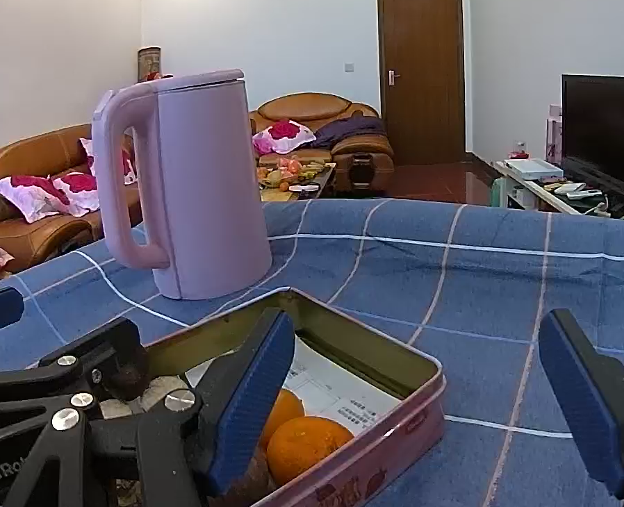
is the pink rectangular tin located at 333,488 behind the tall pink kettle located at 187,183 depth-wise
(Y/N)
N
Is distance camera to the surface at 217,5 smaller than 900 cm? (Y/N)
Y
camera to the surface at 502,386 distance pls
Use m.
It's 0.251 m away.
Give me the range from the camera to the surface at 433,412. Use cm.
21.0 cm or so.
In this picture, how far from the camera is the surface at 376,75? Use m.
It's roughly 3.979 m from the lens.
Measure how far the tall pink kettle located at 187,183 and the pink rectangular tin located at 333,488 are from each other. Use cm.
Close to 29.8 cm.
